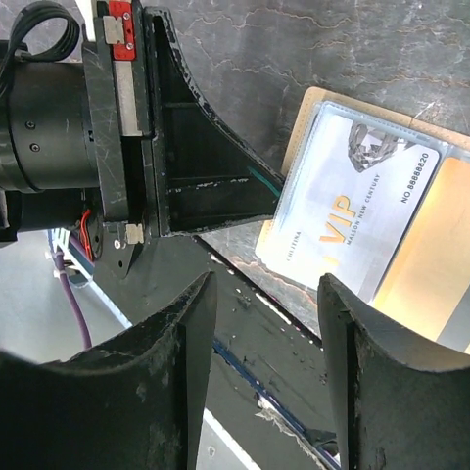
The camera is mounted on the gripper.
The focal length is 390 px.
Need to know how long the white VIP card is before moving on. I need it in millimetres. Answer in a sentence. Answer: At its longest, the white VIP card measures roughly 92 mm.
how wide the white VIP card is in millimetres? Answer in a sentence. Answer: The estimated width of the white VIP card is 64 mm.
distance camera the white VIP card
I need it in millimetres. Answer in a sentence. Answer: Judging by eye, the white VIP card is 192 mm from the camera.
